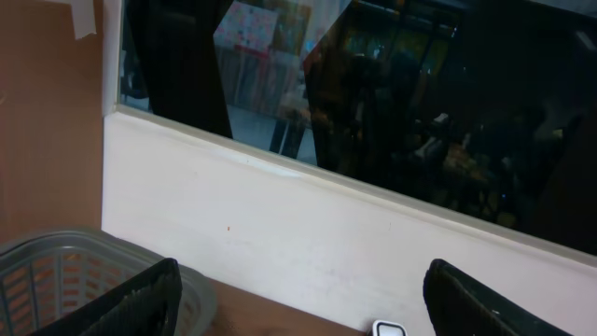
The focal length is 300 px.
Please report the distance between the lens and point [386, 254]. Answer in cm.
69.8 cm
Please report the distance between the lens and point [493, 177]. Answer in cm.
64.5 cm
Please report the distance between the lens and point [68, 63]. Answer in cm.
56.5 cm
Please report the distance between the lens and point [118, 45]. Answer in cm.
66.8 cm
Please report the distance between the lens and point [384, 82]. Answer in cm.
61.9 cm
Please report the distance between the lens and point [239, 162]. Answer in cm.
68.6 cm
